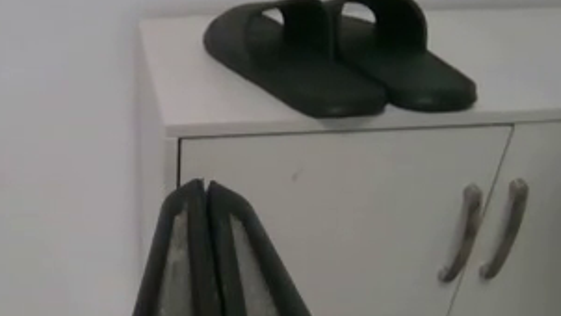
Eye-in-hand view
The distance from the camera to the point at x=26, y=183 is 61 cm.
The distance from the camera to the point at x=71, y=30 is 56 cm.
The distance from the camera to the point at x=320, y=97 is 38 cm.
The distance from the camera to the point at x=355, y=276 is 45 cm.
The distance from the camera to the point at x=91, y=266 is 67 cm.
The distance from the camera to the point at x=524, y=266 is 50 cm.
